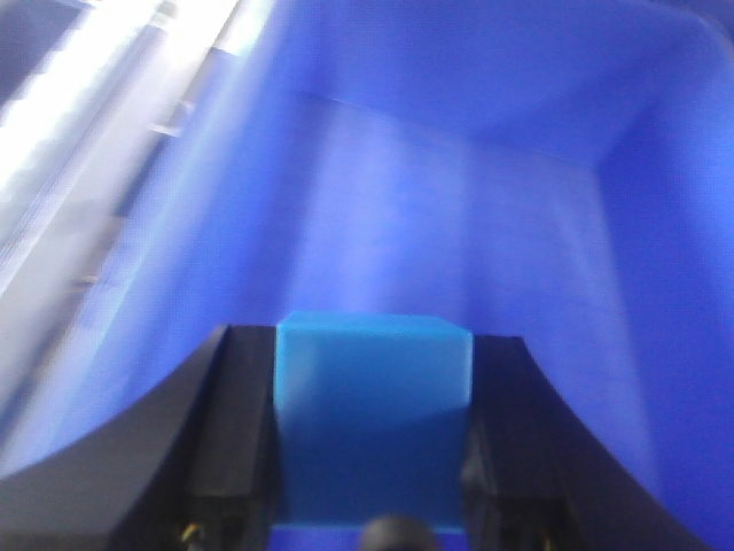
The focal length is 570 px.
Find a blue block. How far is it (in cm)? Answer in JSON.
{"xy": [373, 389], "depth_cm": 9.4}
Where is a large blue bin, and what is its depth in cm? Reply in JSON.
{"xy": [502, 167], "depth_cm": 54.3}
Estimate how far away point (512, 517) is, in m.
0.074
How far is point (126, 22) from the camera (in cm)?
49.1
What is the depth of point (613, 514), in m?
0.067
